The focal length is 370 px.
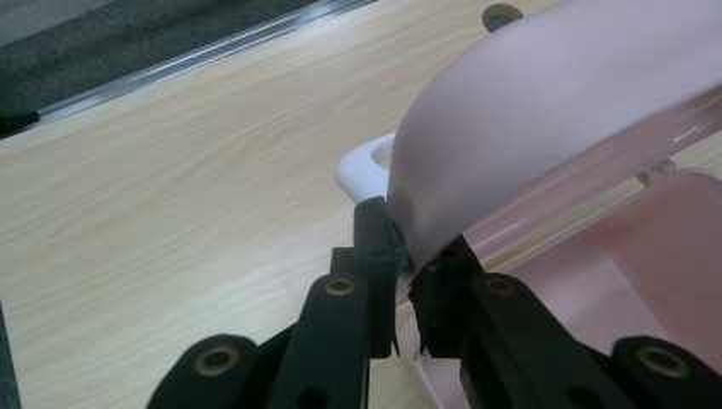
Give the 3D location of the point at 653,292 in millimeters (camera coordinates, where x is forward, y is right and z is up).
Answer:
(310, 247, -74)

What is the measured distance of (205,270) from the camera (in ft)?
1.044

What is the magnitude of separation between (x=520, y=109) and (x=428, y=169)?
0.89 inches

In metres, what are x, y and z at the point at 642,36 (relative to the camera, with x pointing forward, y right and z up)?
(0.061, 0.047, 0.028)

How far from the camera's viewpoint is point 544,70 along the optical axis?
0.065m

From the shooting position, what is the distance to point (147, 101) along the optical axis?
14.34 inches

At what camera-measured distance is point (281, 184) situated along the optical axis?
1.128 feet

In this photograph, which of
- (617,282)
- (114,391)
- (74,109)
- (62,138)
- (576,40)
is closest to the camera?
(576,40)

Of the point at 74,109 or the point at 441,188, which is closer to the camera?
the point at 441,188

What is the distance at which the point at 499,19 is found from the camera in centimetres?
41.1

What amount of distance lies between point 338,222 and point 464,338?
0.260m

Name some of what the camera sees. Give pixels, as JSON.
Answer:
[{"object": "white handle", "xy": [361, 171]}]

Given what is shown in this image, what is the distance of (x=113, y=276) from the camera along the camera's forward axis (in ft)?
1.028

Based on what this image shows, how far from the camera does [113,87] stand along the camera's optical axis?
1.064m

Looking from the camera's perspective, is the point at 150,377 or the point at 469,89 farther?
the point at 150,377

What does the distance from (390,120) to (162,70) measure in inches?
38.92

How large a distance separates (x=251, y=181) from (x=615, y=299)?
0.342m

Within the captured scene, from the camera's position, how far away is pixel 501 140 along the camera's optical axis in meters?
0.067
